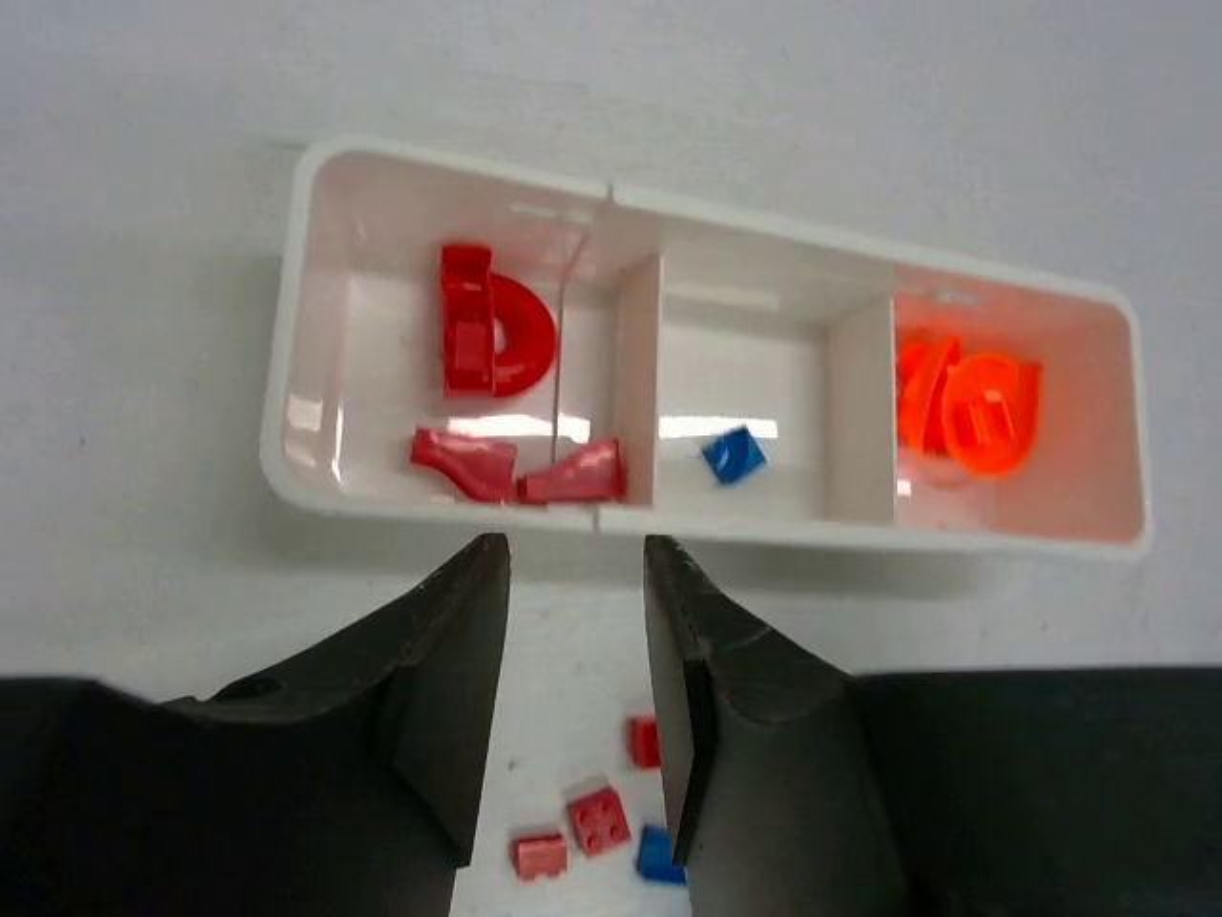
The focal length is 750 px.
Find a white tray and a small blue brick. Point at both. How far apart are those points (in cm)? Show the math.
White tray: at (711, 316), depth ~ 27.5 cm
Small blue brick: at (732, 453), depth ~ 26.6 cm
Difference across the image ~ 5.1 cm
Depth difference = 27.5 - 26.6 = 0.9 cm
Total distance = sqrt(difference across the image**2 + depth difference**2) = sqrt(5.1**2 + 0.9**2) = 5.2 cm
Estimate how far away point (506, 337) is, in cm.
24.9
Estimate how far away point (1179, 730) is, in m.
0.03
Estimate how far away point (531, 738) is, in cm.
24.3
